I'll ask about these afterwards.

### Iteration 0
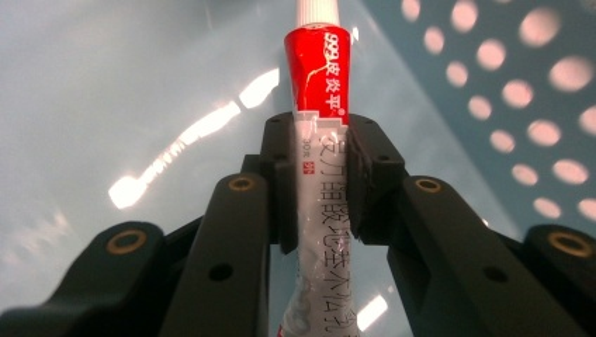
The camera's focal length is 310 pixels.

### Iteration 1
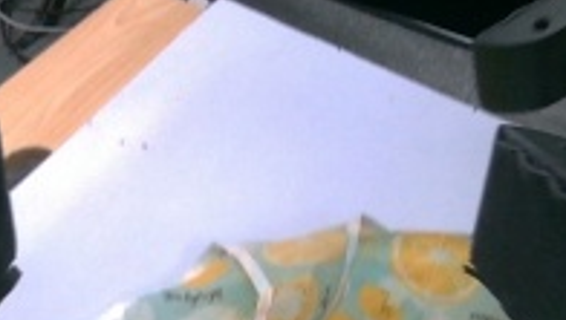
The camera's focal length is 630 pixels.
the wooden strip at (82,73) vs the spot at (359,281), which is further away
the wooden strip at (82,73)
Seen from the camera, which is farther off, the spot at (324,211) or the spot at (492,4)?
the spot at (492,4)
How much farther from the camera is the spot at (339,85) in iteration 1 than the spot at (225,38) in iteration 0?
42.3 centimeters
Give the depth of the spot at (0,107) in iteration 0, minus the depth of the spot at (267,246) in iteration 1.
-24.8 centimeters
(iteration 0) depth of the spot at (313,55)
8.3 centimeters
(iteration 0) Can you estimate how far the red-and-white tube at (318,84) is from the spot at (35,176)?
10.7 centimeters
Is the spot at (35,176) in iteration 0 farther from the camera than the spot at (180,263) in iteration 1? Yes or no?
no
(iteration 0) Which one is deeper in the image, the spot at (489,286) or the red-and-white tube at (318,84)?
the red-and-white tube at (318,84)
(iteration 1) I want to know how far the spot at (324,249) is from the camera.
34.5 centimeters
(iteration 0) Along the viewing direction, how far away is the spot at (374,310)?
12.3 centimeters
